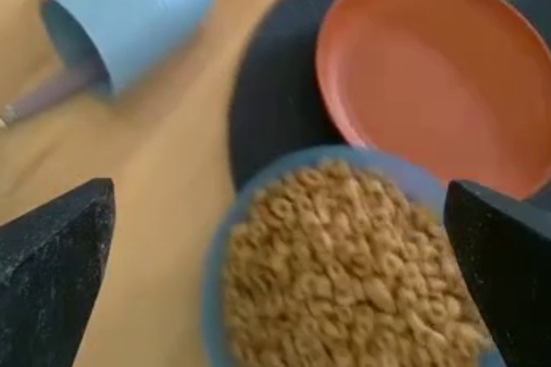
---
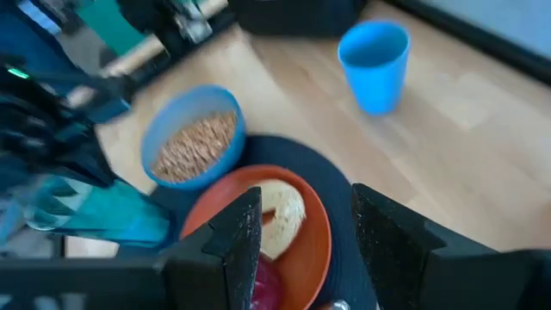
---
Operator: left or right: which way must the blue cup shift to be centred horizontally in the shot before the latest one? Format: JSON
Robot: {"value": "right"}
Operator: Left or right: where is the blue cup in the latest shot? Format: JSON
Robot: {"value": "right"}
